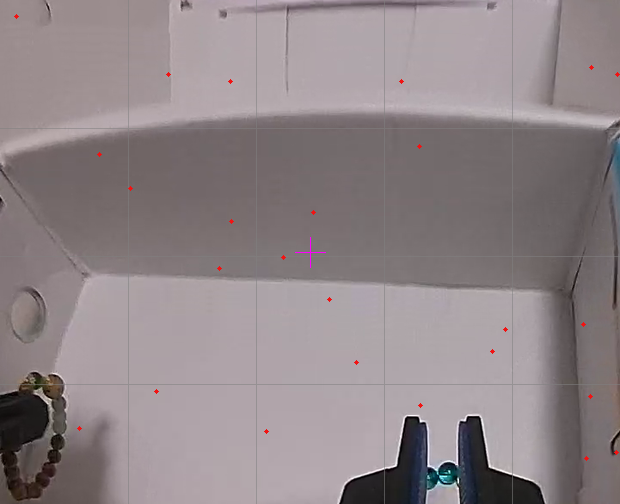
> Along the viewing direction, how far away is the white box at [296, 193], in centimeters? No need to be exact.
26
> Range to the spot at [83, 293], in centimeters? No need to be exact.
36
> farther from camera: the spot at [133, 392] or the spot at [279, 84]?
spot at [279, 84]
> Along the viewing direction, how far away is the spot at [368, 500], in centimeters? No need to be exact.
9
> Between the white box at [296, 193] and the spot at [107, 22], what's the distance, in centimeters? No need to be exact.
25
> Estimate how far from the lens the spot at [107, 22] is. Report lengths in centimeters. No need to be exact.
37
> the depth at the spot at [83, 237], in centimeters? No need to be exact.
33
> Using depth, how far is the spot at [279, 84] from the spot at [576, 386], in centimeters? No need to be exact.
34
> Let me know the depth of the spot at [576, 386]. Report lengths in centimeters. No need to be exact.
24
